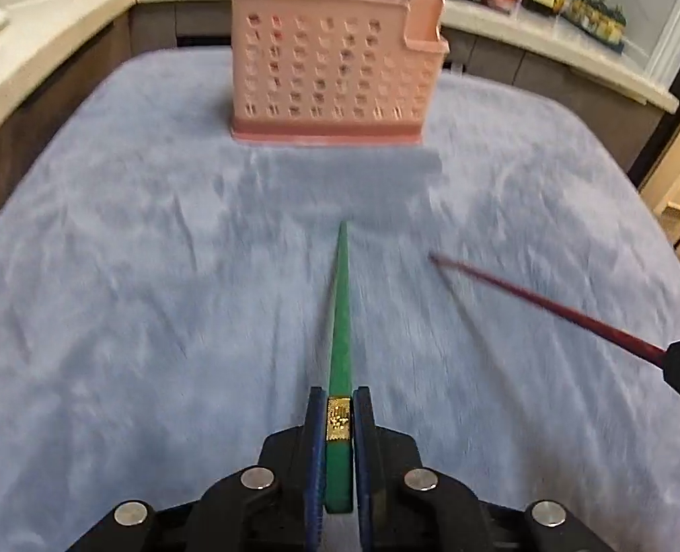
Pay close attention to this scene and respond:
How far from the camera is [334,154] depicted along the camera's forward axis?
0.354 metres

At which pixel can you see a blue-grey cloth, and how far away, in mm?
(103, 257), 252 mm

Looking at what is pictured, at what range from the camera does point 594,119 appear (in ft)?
2.794

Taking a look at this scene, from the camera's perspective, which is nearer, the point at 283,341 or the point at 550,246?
the point at 283,341

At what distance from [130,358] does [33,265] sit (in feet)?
0.384

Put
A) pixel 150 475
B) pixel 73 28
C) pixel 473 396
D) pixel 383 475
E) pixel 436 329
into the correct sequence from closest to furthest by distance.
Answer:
pixel 383 475
pixel 150 475
pixel 473 396
pixel 436 329
pixel 73 28

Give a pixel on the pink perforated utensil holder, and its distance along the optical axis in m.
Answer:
[331,69], 0.307 m

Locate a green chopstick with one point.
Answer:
(340, 312)

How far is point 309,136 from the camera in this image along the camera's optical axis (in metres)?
0.359

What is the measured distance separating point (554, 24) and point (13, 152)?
47.69 inches

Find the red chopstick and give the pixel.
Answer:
(540,300)

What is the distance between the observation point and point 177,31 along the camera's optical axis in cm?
64.9

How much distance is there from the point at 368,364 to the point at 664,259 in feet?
1.201

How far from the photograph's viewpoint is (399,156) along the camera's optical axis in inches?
14.40

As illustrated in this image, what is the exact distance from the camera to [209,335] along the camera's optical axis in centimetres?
23.0

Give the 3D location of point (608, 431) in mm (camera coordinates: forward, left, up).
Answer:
(219, -179, -102)

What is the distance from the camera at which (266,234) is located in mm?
285

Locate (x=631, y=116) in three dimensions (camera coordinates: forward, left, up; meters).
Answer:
(0.834, -0.769, 0.429)

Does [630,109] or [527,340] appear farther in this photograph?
[630,109]

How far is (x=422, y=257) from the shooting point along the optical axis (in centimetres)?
29.0

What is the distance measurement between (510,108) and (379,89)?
0.260 metres
